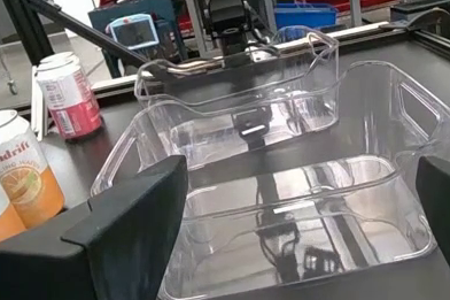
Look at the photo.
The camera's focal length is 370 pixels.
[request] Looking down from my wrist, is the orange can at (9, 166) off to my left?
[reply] Yes
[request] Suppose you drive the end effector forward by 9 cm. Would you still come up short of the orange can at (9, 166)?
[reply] Yes
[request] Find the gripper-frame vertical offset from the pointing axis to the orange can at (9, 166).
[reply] Down by 12.9 cm
